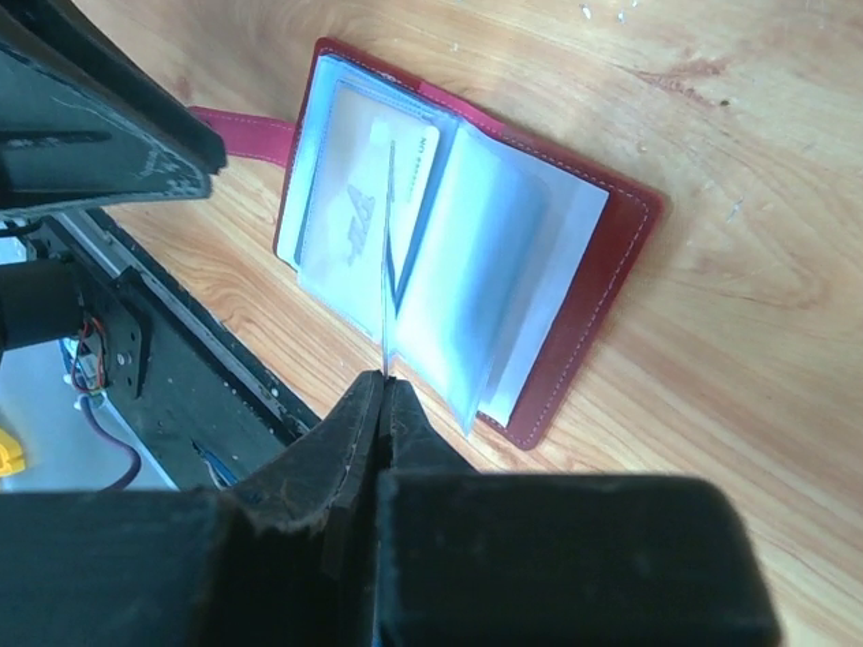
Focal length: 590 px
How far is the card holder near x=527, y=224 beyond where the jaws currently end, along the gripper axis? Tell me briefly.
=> Approximately 2.4 inches.
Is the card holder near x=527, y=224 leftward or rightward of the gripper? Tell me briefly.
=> right
